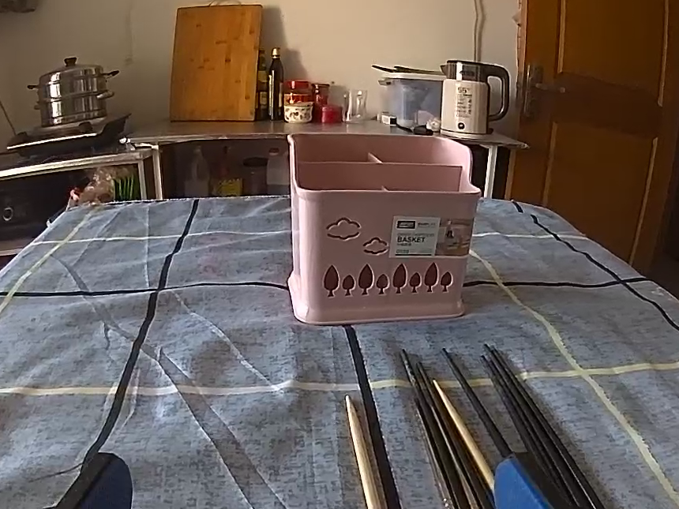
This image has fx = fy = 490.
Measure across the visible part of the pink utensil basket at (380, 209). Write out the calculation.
Real span ≈ 14.4 cm
Opposite edges: (292, 229), (472, 229)
Apparent span = 472 - 292 = 180 px
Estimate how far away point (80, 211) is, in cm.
66.4
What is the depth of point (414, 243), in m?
0.372
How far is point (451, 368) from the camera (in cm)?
33.7
